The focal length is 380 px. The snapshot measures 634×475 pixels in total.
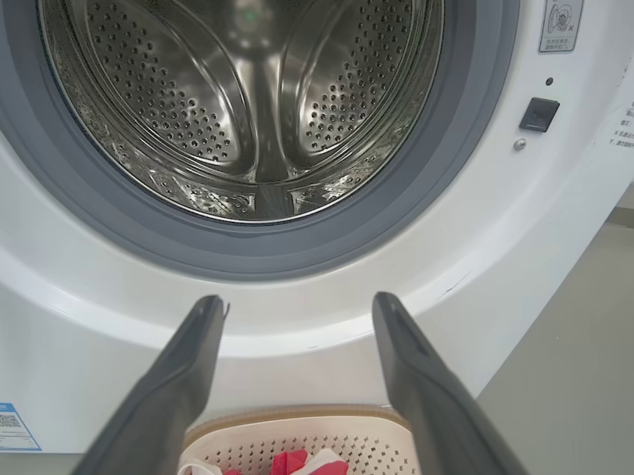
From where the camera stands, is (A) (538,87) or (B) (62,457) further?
(B) (62,457)

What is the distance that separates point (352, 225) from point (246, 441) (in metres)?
0.26

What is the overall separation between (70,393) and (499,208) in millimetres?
435

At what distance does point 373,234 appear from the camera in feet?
1.06

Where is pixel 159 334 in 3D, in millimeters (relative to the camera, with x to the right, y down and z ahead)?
(-148, 92, 345)

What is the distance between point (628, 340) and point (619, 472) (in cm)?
43.4

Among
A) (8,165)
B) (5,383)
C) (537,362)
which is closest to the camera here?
(8,165)

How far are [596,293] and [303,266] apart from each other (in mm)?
1095

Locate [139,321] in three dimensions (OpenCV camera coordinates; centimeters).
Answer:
(-16.6, 7.9, 34.3)

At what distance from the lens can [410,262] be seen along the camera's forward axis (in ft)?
1.09

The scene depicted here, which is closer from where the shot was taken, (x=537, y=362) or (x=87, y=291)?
(x=87, y=291)

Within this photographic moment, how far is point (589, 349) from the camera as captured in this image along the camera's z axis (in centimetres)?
84.7

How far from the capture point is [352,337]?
363mm

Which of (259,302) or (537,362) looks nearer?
(259,302)

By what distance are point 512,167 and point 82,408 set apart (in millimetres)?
463

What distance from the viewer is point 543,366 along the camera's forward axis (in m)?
0.77

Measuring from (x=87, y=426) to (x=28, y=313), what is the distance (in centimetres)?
17.1

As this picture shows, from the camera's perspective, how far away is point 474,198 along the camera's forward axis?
309 mm

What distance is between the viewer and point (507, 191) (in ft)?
1.00

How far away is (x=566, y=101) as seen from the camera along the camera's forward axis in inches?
10.65

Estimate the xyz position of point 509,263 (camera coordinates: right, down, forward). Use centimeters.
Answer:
(16.2, 2.3, 32.4)

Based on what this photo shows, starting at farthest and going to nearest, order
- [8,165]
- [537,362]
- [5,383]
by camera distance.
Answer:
[537,362]
[5,383]
[8,165]

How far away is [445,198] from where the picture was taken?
310 millimetres
